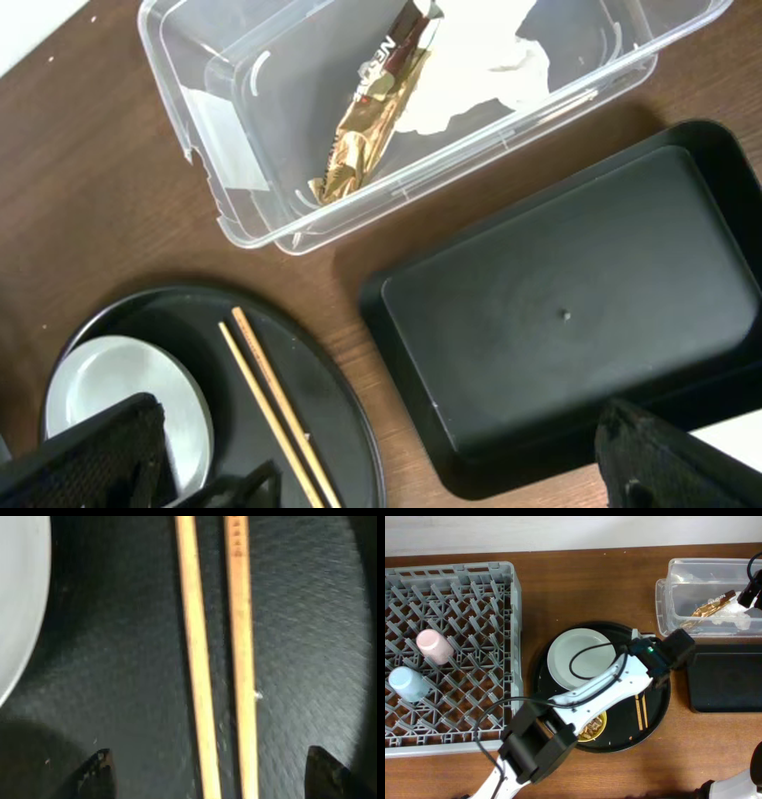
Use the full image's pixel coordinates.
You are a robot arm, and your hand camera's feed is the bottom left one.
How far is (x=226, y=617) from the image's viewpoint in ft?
0.506

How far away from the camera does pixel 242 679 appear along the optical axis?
0.517 feet

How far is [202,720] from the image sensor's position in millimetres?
163

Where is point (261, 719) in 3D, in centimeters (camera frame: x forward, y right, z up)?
(16.4, 3.2, -2.6)

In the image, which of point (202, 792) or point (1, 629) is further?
point (202, 792)

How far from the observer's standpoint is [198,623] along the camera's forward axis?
0.153m

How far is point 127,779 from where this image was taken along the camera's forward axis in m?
0.171

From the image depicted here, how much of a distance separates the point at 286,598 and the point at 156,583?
0.173ft

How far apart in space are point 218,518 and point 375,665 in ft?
0.291

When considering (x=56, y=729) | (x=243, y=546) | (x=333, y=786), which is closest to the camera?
(x=333, y=786)

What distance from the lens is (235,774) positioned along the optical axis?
170 millimetres

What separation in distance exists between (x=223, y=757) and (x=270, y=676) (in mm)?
41

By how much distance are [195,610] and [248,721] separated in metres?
0.052

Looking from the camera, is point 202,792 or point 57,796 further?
point 202,792

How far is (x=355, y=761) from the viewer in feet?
0.548

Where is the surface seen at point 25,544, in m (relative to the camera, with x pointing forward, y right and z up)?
(0.141, -0.060, 0.042)

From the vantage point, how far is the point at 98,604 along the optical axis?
0.153 metres
